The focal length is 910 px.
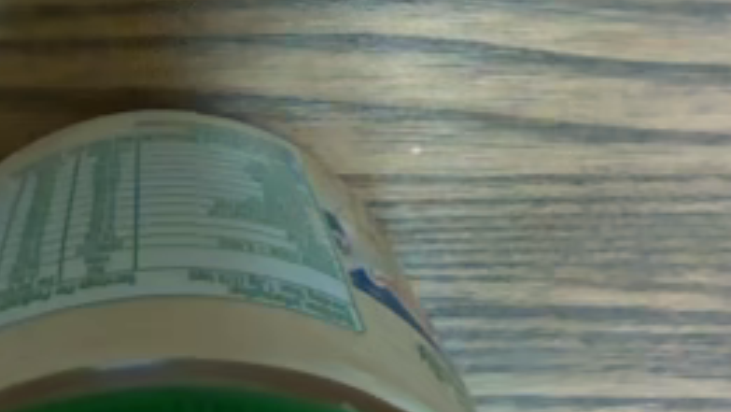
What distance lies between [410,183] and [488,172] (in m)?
0.011

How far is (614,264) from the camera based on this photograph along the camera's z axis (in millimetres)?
145

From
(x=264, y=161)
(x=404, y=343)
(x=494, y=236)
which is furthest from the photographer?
(x=494, y=236)

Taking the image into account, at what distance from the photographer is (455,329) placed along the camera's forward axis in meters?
0.144

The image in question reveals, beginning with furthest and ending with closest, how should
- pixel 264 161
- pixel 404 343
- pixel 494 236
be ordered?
pixel 494 236, pixel 264 161, pixel 404 343

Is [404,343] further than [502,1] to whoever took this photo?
No

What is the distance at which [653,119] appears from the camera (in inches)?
5.34

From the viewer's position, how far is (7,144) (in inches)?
4.53

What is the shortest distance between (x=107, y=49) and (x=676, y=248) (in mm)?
89

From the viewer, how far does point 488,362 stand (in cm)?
14.8

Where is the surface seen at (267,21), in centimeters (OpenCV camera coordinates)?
(-1.3, -2.4, 11.7)

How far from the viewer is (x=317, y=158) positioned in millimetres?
126

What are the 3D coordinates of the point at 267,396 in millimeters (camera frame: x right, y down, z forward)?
(-7, 14, 68)

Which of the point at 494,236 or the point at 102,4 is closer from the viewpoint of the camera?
the point at 102,4

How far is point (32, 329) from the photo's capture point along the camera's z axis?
72 millimetres

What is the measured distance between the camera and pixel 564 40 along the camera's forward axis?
127mm

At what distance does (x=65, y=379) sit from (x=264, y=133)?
5.8 cm

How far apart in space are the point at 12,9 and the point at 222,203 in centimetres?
4.1

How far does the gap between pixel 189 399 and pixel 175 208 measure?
0.093 ft

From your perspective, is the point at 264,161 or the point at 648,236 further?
the point at 648,236

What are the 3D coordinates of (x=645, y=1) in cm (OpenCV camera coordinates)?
(3.6, -2.7, 12.8)

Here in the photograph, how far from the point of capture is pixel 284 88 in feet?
0.397
